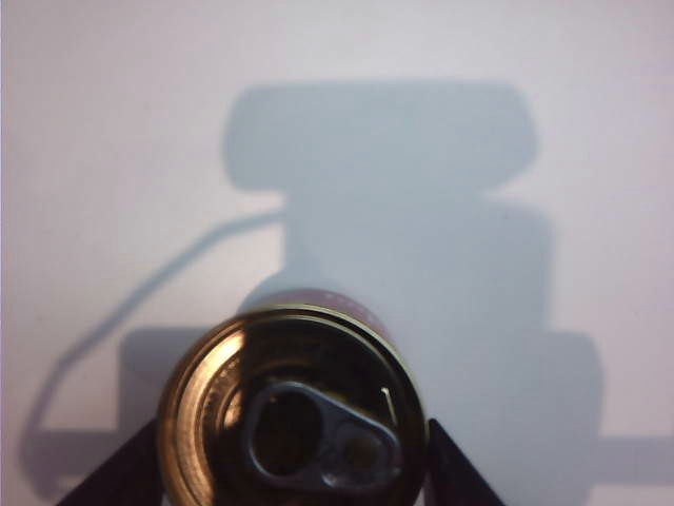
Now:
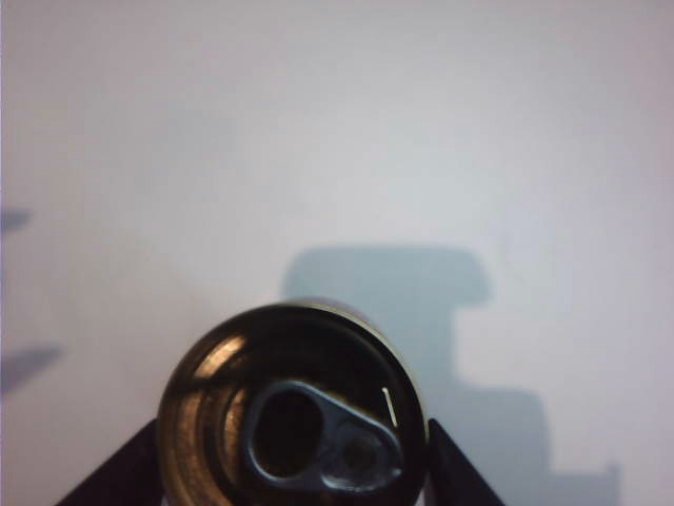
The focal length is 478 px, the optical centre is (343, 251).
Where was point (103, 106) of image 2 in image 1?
out of view
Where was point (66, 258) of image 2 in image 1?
out of view
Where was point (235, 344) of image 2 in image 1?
moved
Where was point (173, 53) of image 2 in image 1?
out of view
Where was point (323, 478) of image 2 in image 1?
moved
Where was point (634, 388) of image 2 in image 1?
out of view
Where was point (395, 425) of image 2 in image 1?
moved
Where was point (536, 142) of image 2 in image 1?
out of view
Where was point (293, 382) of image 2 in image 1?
moved
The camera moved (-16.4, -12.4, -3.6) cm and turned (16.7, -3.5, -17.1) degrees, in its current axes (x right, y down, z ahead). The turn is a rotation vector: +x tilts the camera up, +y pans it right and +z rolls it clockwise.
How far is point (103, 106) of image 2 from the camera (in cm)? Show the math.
Match in image 1: out of view, so can't triangulate
Depth by eye ≈ 24.2 cm
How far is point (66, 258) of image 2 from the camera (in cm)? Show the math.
Match in image 1: out of view, so can't triangulate
Depth by eye ≈ 22.2 cm
